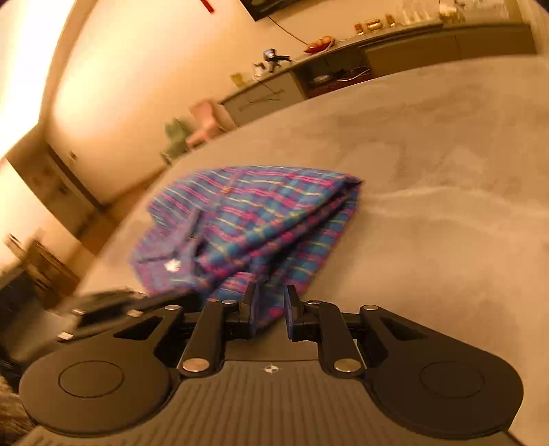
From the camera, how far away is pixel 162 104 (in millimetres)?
2382

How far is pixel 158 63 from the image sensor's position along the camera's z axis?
6.483 feet

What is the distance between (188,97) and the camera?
2242mm

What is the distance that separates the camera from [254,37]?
1.594 metres

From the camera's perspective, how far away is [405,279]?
0.609 ft

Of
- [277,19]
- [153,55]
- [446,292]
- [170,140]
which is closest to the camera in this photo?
[446,292]

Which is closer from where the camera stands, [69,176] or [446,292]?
[446,292]

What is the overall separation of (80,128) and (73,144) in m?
0.626

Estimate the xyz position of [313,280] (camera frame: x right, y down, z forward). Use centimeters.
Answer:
(3.6, 4.3, 23.5)

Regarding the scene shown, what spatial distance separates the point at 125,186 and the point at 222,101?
2960 millimetres

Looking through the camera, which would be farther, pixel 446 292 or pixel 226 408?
pixel 446 292

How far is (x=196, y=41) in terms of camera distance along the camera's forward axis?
1722 mm

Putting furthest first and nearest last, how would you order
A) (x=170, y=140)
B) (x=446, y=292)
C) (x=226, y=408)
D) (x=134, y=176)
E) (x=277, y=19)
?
1. (x=134, y=176)
2. (x=170, y=140)
3. (x=277, y=19)
4. (x=446, y=292)
5. (x=226, y=408)

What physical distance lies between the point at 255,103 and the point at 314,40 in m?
0.669

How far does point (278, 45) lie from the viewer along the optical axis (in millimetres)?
1607

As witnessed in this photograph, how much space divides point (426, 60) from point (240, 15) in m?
1.399

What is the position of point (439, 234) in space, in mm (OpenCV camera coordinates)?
(143, 0, 192)

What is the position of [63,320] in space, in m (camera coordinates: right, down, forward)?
(-0.197, 0.081, 0.171)

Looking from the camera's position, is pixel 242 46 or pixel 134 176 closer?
pixel 242 46

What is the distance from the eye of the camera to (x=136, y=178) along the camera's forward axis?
357.5 centimetres

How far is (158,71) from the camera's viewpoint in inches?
80.85

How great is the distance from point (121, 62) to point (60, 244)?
3317mm

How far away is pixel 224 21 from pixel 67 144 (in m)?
3.922
